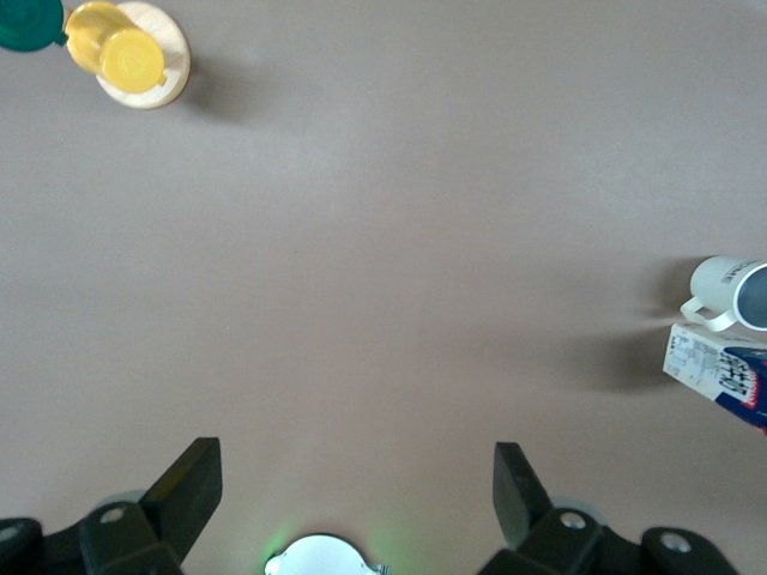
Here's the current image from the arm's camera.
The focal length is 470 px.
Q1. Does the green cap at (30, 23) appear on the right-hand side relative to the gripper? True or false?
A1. False

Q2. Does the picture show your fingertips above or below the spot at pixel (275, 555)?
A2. Above

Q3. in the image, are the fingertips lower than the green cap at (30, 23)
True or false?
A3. True

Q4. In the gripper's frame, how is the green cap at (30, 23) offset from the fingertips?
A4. Left by 11.0 inches, then up by 10.3 inches, then forward by 9.2 inches

